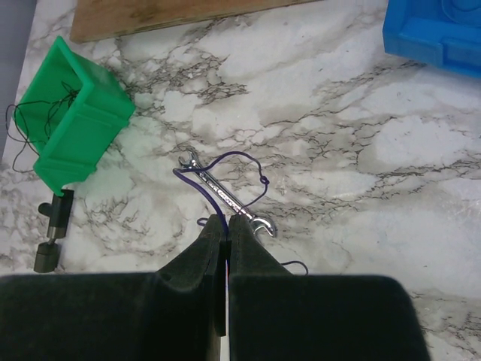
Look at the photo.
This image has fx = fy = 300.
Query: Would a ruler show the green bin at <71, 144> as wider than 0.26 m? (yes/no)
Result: no
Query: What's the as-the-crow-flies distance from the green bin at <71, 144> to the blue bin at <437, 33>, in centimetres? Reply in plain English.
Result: The distance of the green bin at <71, 144> from the blue bin at <437, 33> is about 40.3 cm.
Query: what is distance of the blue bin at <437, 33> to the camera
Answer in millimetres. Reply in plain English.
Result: The blue bin at <437, 33> sits 193 mm from the camera.
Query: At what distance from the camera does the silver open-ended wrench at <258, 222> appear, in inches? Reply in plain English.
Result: The camera sees the silver open-ended wrench at <258, 222> at a depth of 11.7 in.
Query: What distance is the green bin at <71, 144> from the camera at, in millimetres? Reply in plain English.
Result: Measured from the camera, the green bin at <71, 144> is 381 mm away.
